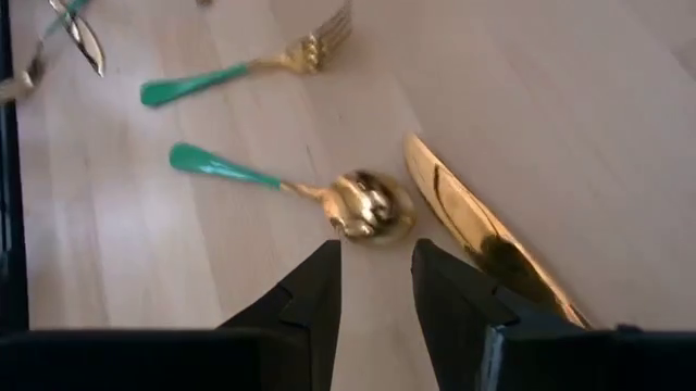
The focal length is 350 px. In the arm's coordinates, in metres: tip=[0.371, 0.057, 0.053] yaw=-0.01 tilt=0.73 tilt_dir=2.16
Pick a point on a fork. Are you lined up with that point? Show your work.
Fork: at (308, 53)
Where the gripper would land if lowered vertically: (427, 261)
Gap right in the image ≈ -0.059 m
Gap up in the image ≈ 0.115 m
Image right, in the arm's axes = (cos(yaw), sin(yaw)) = (cos(-0.01), sin(-0.01)) = (1.000, -0.010)
Image up, in the arm's axes = (-sin(yaw), cos(yaw)) = (0.010, 1.000)
Move = gap right · image right + gap up · image up = -0.059 · (1.000, -0.010) + 0.115 · (0.010, 1.000) = (-0.058, 0.116) m
New position = tip + move = (0.371, 0.057) + (-0.058, 0.116) = (0.313, 0.173) m
Length of the move = √((-0.058)² + 0.116²) = 0.130 m
Lined up (within 0.02 m)? 0.130 ≥ 0.02, so no
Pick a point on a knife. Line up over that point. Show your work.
Knife: at (504, 260)
Where the gripper would land if lowered vertically: (427, 261)
Gap right in the image ≈ 0.031 m
Gap up in the image ≈ -0.001 m
Image right, in the arm's axes = (cos(yaw), sin(yaw)) = (cos(-0.01), sin(-0.01)) = (1.000, -0.010)
Image up, in the arm's axes = (-sin(yaw), cos(yaw)) = (0.010, 1.000)
Move = gap right · image right + gap up · image up = 0.031 · (1.000, -0.010) + (-0.001) · (0.010, 1.000) = (0.031, -0.001) m
New position = tip + move = (0.371, 0.057) + (0.031, -0.001) = (0.402, 0.056) m
Length of the move = √(0.031² + (-0.001)²) = 0.031 m
Lined up before moving (within 0.02 m)? 0.031 ≥ 0.02, so no
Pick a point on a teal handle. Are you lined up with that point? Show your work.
Teal handle: at (160, 91)
Where the gripper would land if lowered vertically: (427, 261)
Gap right in the image ≈ -0.181 m
Gap up in the image ≈ 0.120 m
Image right, in the arm's axes = (cos(yaw), sin(yaw)) = (cos(-0.01), sin(-0.01)) = (1.000, -0.010)
Image up, in the arm's axes = (-sin(yaw), cos(yaw)) = (0.010, 1.000)
Move = gap right · image right + gap up · image up = -0.181 · (1.000, -0.010) + 0.120 · (0.010, 1.000) = (-0.180, 0.122) m
New position = tip + move = (0.371, 0.057) + (-0.180, 0.122) = (0.191, 0.179) m
Length of the move = √((-0.180)² + 0.122²) = 0.217 m
Lined up (within 0.02 m)? 0.217 ≥ 0.02, so no
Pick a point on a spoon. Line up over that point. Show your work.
Spoon: at (365, 202)
Where the gripper would land if lowered vertically: (427, 261)
Gap right in the image ≈ -0.021 m
Gap up in the image ≈ 0.025 m
Image right, in the arm's axes = (cos(yaw), sin(yaw)) = (cos(-0.01), sin(-0.01)) = (1.000, -0.010)
Image up, in the arm's axes = (-sin(yaw), cos(yaw)) = (0.010, 1.000)
Move = gap right · image right + gap up · image up = -0.021 · (1.000, -0.010) + 0.025 · (0.010, 1.000) = (-0.021, 0.025) m
New position = tip + move = (0.371, 0.057) + (-0.021, 0.025) = (0.350, 0.082) m
Length of the move = √((-0.021)² + 0.025²) = 0.033 m
Lined up before moving (within 0.02 m)? 0.033 ≥ 0.02, so no
